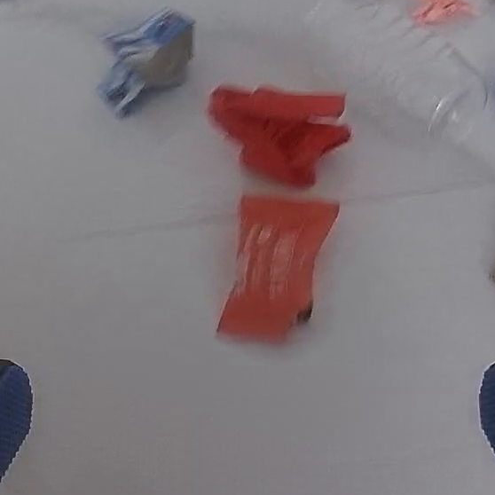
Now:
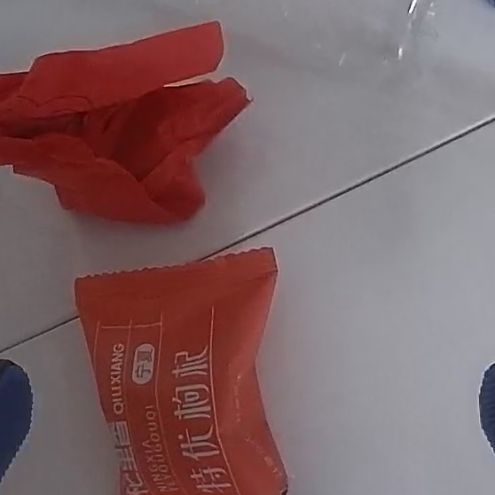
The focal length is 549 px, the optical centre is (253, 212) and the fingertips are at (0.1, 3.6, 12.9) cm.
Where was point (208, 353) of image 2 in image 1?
[295, 238]
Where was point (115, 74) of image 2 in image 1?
[289, 105]
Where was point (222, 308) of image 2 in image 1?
[308, 220]
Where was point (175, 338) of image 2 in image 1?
[282, 228]
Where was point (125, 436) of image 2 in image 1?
[245, 262]
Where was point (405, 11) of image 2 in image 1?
[433, 113]
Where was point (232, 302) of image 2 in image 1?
[313, 219]
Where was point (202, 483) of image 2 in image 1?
[273, 291]
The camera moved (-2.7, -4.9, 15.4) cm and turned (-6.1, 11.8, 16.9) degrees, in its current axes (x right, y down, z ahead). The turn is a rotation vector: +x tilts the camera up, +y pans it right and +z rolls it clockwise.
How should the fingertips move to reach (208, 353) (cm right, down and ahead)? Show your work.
Same point in image 1: (295, 238)
Lens distortion: small
With the camera's turn undone = (295, 238) rotated by (6.1, -11.8, -16.9) degrees = (180, 183)
Parallax in y = 183 − 353 = -170 px
Pixels from centre = 183 − 212 = -29 px
Depth = (focal length × move down − pixels from centre × move ahead) / parallax = (549 × (-4.9) − (-29) × 15.4) / (-170) = (-2690.1 − (-446.6)) / (-170) = -2243.5 / (-170) = 13.2 cm
Right of the camera = (x − centre x) × depth / focal length = (208 − 253) × 13.2 / 549 = -1.1 cm
Down from the camera = (y − centre y) × depth / focal length = (353 − 212) × 13.2 / 549 = 3.4 cm
From the fingertips = (right, down, depth) − fingertips = (-1.1, 3.4, 13.2) − (0.1, 3.6, 12.9) = (-1.2, -0.2, 0.3) cm
Between the fingers? yes
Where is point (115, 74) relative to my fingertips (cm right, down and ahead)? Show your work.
Same point in image 1: (289, 105)
Lens distortion: too large to triangulate
Depth ≈ 13.5 cm
Right of the camera ≈ -3.5 cm
Down from the camera ≈ -3.6 cm
From the fingertips = (right, down, depth) − fingertips = (-3.5, -3.6, 13.5) − (0.1, 3.6, 12.9) = (-3.6, -7.2, 0.6) cm
Between the fingers? no
